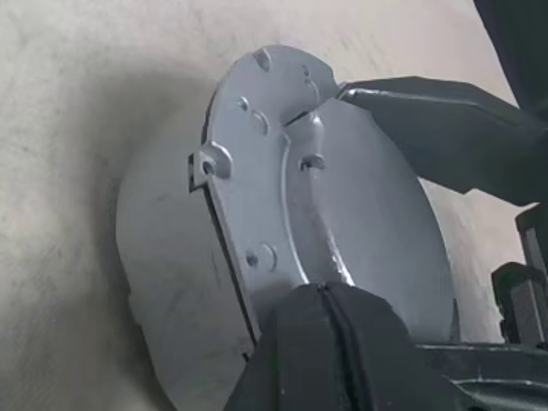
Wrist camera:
larger camera distance the motor housing at <157, 271> or the surface at <289, 79>: surface at <289, 79>
the surface at <113, 297> distance to camera (cm): 12
distance the motor housing at <157, 271> to the surface at <533, 370> (cm): 7
est. distance the surface at <289, 79> to the surface at <184, 15> (cm): 6
point-to-point distance the surface at <232, 157>–the surface at <361, 256> (cm): 3
lens-to-surface at <232, 157> distance (cm): 10
which farther the surface at <184, 15> vs the surface at <533, 370>: surface at <184, 15>
